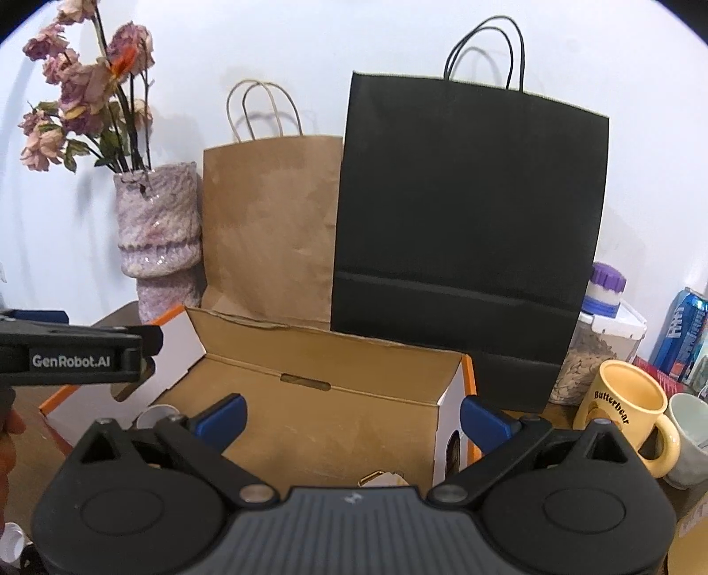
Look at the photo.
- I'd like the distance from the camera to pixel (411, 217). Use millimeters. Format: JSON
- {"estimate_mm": 289}
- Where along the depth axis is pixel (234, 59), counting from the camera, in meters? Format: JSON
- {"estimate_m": 0.342}
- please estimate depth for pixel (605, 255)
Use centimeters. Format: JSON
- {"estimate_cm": 34.9}
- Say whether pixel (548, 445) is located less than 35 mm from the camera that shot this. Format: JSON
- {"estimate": false}
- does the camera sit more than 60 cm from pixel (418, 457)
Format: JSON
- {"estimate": false}
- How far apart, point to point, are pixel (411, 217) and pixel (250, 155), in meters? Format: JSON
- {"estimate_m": 0.219}
